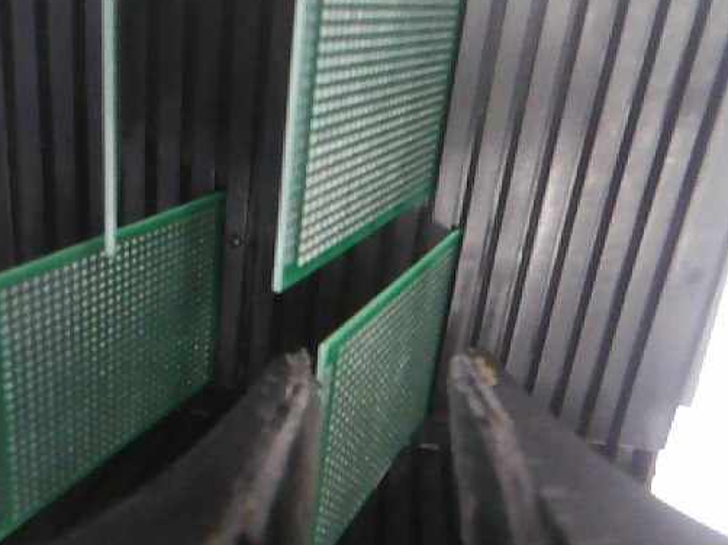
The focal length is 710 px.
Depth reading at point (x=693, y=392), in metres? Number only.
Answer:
0.221
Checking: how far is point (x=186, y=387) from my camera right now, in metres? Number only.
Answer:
0.225
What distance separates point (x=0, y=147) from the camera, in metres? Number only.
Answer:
0.218
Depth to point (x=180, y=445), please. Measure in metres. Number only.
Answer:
0.222
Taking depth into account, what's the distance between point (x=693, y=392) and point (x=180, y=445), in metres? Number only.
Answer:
0.158
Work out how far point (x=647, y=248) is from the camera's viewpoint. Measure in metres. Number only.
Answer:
0.207
